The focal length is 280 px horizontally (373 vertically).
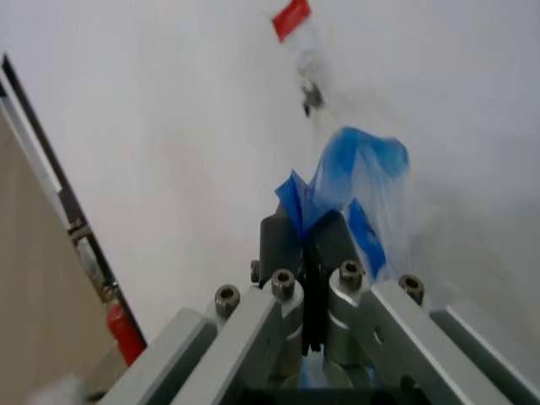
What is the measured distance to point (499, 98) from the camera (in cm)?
26.9

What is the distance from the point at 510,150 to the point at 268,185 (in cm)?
29.7

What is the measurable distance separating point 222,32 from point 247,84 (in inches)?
2.59

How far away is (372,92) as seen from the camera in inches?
12.79

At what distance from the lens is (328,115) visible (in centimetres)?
35.9

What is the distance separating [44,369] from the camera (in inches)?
66.91

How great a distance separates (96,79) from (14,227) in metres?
1.74

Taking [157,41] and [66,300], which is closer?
[157,41]

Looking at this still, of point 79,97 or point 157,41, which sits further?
point 79,97

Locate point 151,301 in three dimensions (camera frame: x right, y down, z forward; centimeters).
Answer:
(-34.1, 21.4, 77.9)

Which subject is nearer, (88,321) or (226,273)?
(226,273)

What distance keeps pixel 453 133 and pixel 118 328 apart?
3.304 feet

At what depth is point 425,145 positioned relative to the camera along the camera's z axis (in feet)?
1.03

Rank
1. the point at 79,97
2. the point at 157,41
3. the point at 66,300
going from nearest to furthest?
the point at 157,41 < the point at 79,97 < the point at 66,300

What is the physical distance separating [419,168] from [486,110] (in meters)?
0.07

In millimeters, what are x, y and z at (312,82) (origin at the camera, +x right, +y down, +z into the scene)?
(55, -116, 356)

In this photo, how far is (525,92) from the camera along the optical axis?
26.0 centimetres

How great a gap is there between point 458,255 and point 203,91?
402mm

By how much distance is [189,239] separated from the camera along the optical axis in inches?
23.35

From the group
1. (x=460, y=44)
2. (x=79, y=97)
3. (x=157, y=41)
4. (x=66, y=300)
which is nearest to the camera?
(x=460, y=44)

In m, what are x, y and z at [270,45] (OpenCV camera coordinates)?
(0.000, -0.158, 0.369)

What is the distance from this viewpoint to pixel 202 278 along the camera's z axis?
614 mm

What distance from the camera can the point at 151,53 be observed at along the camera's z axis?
0.48m
